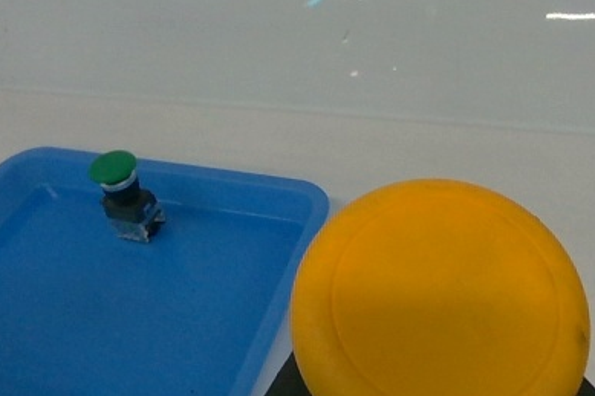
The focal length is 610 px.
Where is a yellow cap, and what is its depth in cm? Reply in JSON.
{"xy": [442, 329], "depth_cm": 7.2}
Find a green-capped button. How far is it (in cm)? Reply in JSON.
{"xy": [109, 168], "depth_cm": 47.8}
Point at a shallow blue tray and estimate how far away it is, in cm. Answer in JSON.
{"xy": [35, 329], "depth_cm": 46.4}
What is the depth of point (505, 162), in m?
0.572
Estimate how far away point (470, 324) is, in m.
0.072
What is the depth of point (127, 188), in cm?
48.5
